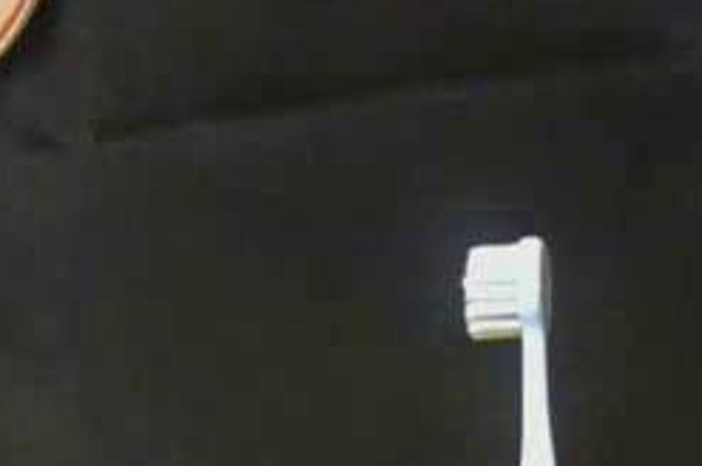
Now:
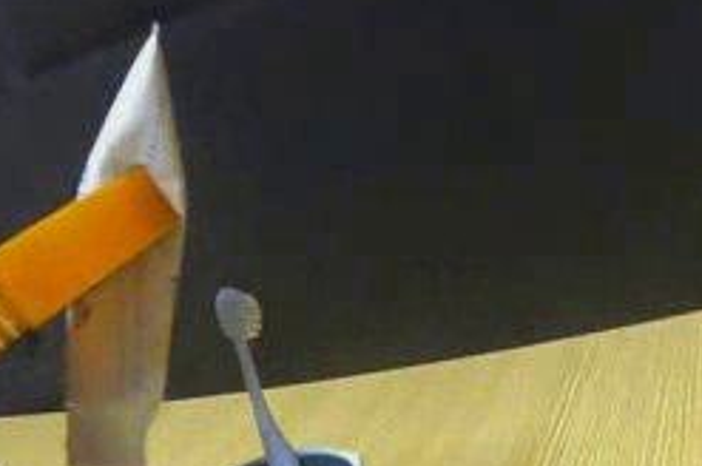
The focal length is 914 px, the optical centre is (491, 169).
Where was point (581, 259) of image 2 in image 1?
out of view
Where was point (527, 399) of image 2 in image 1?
out of view
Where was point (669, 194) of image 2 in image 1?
out of view
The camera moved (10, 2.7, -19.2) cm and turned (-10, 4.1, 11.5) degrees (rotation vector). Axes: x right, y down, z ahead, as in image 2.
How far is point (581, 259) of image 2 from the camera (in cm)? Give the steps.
Same point in image 1: out of view, so can't triangulate
Depth by eye ≈ 59.4 cm
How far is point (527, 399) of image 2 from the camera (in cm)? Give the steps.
Same point in image 1: out of view, so can't triangulate
Depth by eye ≈ 53.2 cm
